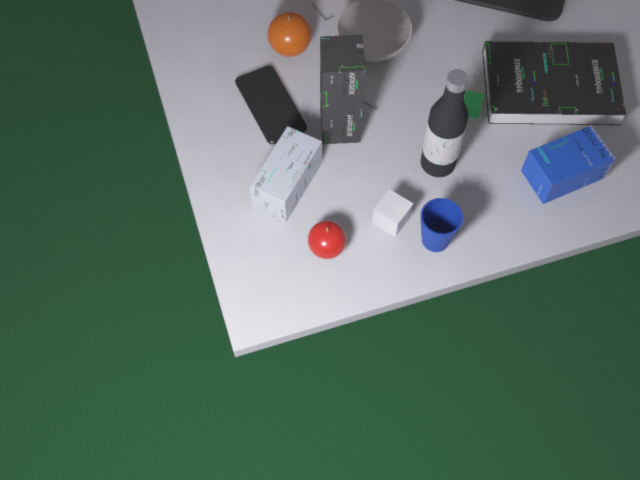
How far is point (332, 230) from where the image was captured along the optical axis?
1320mm

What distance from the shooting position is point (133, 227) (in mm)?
2228

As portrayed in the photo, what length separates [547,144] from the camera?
4.529 ft

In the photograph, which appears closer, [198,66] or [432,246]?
[432,246]

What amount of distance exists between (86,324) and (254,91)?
2.942 ft

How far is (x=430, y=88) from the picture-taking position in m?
1.509

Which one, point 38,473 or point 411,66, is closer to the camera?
point 411,66

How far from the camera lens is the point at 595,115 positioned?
4.760 ft

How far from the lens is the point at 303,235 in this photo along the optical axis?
1.379 m

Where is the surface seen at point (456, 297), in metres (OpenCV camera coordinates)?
(0.341, 0.144, 2.138)

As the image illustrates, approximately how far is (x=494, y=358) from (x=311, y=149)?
92.7cm

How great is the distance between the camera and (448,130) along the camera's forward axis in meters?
1.303

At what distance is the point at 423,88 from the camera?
150.9 cm

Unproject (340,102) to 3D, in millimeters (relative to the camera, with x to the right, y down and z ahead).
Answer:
(32, -217, 1350)

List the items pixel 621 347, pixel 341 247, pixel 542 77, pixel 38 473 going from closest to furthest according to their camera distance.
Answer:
pixel 341 247, pixel 542 77, pixel 38 473, pixel 621 347

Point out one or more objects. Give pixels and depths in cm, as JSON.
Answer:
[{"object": "box", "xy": [341, 88], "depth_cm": 131.8}]

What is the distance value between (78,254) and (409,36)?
1.110 meters

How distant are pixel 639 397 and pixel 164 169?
133.3cm
